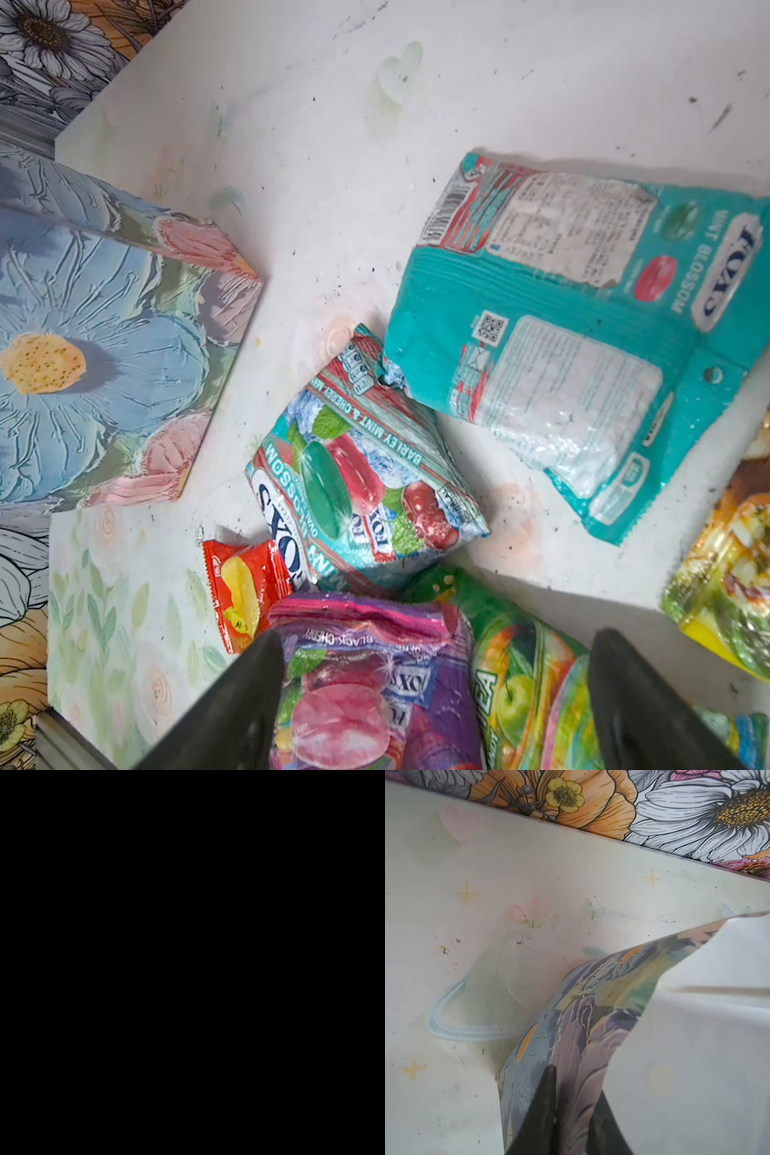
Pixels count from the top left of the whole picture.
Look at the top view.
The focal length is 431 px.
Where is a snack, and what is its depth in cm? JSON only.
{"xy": [587, 332], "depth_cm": 16.1}
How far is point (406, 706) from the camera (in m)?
0.191
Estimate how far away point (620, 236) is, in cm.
16.6
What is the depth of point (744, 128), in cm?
16.6
